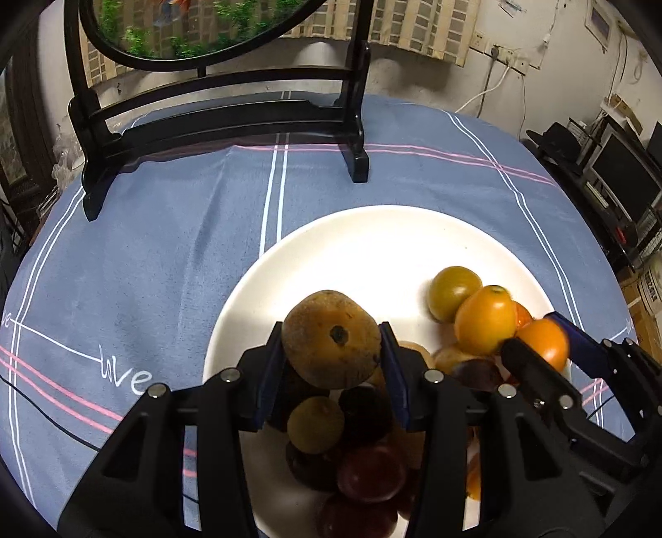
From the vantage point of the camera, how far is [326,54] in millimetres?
647

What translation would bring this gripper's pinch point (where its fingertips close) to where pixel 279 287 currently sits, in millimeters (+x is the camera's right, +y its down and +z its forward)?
(-32, -19, 26)

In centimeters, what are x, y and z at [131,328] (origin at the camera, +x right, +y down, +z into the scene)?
(-14.4, 4.8, 13.8)

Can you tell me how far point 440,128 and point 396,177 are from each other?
188 mm

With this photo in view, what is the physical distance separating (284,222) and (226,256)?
2.36 inches

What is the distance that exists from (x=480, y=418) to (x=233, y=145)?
1.121 ft

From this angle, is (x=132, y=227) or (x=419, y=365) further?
(x=132, y=227)

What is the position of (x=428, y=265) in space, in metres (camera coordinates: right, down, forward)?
(0.075, 0.002, 0.188)

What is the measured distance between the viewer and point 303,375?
0.320ft

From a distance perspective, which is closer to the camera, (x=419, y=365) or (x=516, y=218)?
(x=419, y=365)

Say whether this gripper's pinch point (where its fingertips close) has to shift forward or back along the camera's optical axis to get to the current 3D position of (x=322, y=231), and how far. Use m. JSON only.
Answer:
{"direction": "forward", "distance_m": 0.042}

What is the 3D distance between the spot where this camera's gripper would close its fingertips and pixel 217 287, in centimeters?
9.5

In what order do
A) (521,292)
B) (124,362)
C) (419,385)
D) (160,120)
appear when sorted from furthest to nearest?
(160,120) → (521,292) → (124,362) → (419,385)

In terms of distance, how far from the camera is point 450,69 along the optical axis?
2.216ft

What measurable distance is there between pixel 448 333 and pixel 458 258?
6.4cm

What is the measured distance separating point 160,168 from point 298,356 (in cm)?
29.3

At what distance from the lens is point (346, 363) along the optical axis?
0.097 meters

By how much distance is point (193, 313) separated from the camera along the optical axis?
0.159 m

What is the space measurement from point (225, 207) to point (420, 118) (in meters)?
0.347

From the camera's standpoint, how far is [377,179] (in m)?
0.266

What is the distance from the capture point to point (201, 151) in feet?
0.904

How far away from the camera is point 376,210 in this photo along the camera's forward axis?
0.185 m

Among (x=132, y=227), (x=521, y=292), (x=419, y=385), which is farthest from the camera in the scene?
(x=132, y=227)

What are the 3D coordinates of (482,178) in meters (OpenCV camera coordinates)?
(0.201, -0.112, 0.281)

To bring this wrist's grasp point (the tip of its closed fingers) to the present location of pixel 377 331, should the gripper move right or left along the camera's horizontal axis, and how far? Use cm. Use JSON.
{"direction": "right", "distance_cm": 2.0}

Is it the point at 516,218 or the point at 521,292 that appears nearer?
the point at 521,292

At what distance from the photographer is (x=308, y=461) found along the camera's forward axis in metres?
0.094
